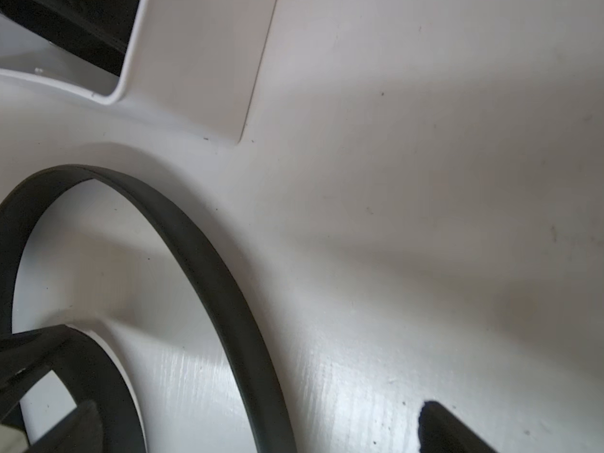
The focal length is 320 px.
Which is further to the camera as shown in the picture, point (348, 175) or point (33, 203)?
point (33, 203)

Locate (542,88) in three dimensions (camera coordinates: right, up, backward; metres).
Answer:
(0.088, 0.048, -0.138)

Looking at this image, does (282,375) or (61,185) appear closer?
(282,375)

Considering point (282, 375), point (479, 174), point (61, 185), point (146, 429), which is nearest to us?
point (479, 174)

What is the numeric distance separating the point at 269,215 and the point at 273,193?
0.01 meters

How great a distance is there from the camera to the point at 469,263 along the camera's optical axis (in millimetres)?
143

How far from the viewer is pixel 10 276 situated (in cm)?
25.6

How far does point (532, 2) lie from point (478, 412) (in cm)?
15.0

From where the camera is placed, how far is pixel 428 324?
147mm

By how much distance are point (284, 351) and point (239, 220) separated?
70 millimetres

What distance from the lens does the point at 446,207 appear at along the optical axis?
0.15m

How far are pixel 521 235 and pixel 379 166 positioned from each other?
0.193 feet

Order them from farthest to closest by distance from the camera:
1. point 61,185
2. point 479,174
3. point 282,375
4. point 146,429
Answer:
point 61,185 → point 146,429 → point 282,375 → point 479,174

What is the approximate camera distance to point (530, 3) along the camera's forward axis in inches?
5.52

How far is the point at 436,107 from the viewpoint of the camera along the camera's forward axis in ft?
0.49

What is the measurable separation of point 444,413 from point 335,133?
11.6cm

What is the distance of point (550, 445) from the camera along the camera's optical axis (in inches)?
5.22

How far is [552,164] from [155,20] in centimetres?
15.3

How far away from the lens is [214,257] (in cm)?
17.9

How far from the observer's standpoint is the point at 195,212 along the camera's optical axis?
0.621ft

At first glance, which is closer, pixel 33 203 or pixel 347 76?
pixel 347 76

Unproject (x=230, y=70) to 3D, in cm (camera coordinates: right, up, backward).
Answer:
(-3.6, 7.1, -15.7)

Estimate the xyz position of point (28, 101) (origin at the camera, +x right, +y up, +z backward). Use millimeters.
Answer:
(-241, 103, -254)
